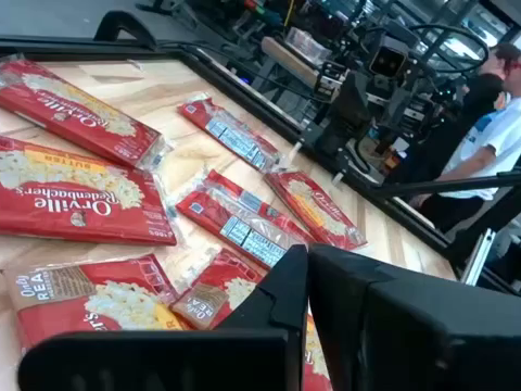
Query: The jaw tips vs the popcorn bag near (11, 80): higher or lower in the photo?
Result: lower
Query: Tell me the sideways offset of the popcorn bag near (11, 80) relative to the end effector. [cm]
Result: left 28.5
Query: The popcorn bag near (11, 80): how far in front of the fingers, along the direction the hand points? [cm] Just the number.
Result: 28.6
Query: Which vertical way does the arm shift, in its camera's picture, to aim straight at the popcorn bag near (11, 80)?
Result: up
